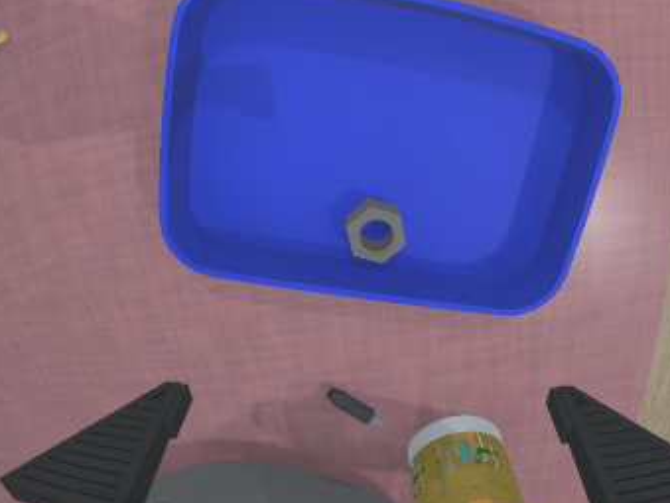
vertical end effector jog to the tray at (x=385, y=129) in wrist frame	Up: 4.0 centimetres.
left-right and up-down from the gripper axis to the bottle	Right: 4.8 centimetres; down: 14.4 centimetres.
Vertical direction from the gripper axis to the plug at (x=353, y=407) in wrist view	Down.
